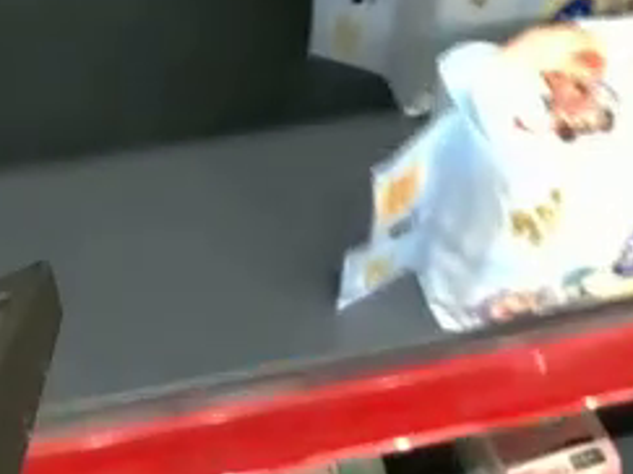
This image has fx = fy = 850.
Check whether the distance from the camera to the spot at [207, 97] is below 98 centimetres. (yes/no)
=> yes
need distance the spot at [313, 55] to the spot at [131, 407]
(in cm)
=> 22.4 centimetres
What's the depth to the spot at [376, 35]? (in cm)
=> 43.4 centimetres
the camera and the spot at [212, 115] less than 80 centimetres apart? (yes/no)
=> yes
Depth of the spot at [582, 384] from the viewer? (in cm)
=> 36.3 centimetres
